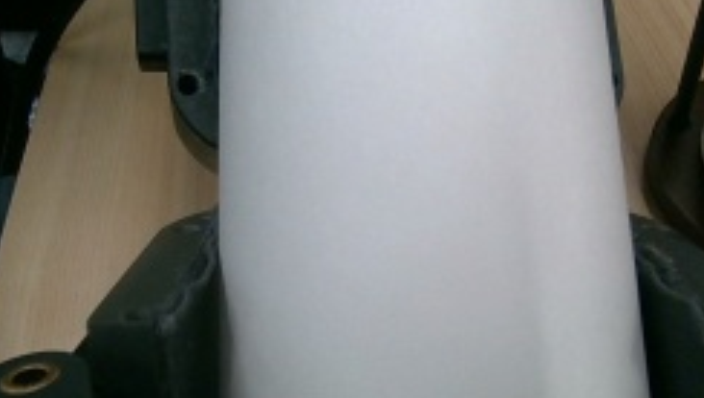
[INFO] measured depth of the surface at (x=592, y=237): 76 mm.
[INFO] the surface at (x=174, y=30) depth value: 133 mm.
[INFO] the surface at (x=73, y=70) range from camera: 353 mm.
